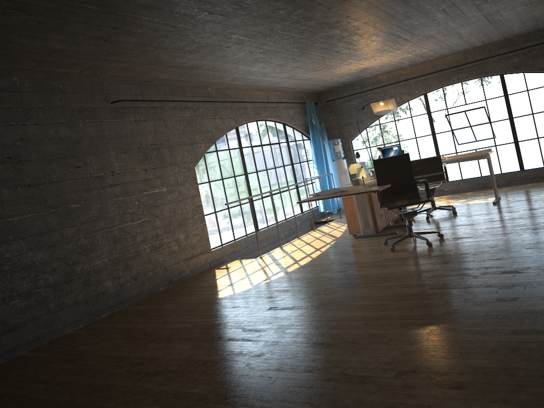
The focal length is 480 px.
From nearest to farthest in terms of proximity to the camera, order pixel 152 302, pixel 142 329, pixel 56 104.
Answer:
pixel 142 329, pixel 56 104, pixel 152 302

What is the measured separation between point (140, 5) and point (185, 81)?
2931mm

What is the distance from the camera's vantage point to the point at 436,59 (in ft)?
28.9

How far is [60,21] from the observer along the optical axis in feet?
11.2

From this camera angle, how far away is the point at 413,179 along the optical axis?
572cm

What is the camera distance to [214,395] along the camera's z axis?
9.15ft

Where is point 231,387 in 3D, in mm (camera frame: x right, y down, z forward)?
(-226, 1028, 2842)

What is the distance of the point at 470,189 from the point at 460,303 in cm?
612

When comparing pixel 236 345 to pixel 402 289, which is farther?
pixel 402 289

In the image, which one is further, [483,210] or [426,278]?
[483,210]

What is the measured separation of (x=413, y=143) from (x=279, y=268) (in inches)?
764

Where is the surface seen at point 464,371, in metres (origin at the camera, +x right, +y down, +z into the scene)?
(0.94, 0.82, 2.47)

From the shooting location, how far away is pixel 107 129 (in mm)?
5470

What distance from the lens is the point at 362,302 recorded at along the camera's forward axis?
12.7 ft

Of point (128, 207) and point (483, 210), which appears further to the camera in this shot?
point (483, 210)

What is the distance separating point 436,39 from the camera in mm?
6875

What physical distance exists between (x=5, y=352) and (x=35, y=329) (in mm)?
308

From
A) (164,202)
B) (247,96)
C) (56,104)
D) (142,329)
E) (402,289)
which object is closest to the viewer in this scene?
(402,289)

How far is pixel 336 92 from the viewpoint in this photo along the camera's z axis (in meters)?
9.96

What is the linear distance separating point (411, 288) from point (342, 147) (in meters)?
6.27

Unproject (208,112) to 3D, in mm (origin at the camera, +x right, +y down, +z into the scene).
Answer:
(-938, -1348, 7038)

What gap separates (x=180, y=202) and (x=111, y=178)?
1.10 metres

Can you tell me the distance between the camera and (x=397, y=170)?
225 inches
